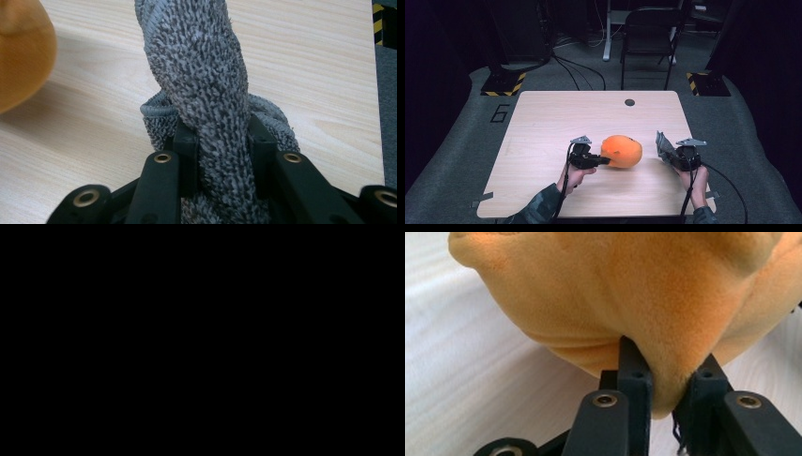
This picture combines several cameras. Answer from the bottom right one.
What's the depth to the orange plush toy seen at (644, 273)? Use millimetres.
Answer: 77 millimetres
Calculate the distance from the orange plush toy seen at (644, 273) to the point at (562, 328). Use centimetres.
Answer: 3.7 centimetres
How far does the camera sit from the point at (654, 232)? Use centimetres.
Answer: 7.2 centimetres
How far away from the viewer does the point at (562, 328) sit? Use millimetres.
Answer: 101 millimetres
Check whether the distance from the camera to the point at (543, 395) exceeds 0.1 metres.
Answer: yes
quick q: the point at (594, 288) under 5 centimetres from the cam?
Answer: no
